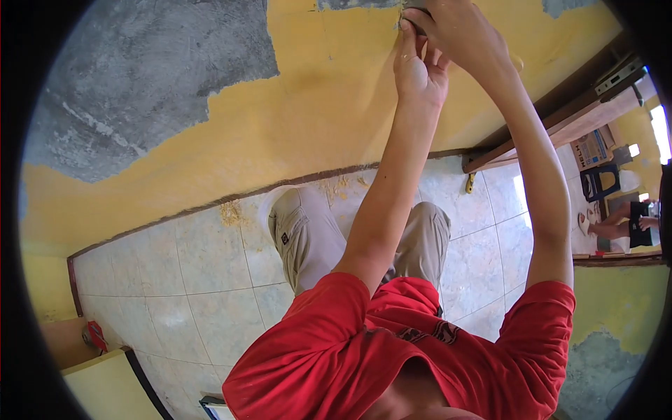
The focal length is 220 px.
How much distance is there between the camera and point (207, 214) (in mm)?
837

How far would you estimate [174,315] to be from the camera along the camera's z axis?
2.513 ft

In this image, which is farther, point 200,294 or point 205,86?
point 200,294

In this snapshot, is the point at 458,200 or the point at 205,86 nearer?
the point at 205,86

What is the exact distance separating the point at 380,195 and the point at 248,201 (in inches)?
29.44

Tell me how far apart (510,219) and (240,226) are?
136.3 centimetres

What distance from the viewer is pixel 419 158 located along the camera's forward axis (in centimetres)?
27.1

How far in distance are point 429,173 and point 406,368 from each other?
0.87m

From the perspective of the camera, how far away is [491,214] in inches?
36.39

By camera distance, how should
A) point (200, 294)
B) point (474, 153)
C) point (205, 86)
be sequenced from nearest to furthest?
point (205, 86) → point (200, 294) → point (474, 153)

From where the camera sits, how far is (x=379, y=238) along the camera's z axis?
1.061ft

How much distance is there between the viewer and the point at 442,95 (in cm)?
22.6

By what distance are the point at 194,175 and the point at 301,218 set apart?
1.199 feet

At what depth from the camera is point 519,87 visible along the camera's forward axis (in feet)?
0.47

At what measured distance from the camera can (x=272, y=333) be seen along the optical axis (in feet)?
0.68

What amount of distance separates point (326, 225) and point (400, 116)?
305mm

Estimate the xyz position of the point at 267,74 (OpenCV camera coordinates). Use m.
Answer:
(-0.119, -0.204, 0.256)

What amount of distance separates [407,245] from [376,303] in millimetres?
226

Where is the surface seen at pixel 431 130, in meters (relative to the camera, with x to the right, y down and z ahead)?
(0.108, -0.105, 0.250)

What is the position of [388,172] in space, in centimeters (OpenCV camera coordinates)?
(5.5, -5.4, 28.9)

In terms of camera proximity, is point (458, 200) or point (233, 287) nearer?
point (233, 287)

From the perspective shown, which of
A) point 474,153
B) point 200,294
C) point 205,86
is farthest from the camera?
point 474,153

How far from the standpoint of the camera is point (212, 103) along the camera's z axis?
0.888 feet
